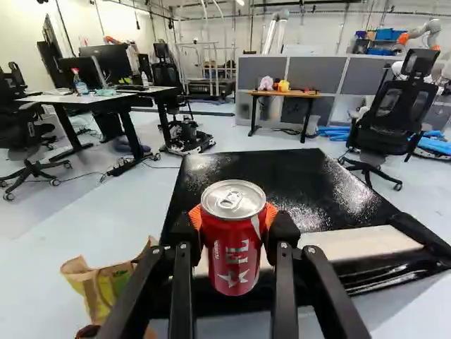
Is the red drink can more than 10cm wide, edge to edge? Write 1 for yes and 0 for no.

0

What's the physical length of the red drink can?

11.6cm

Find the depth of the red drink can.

13.5cm

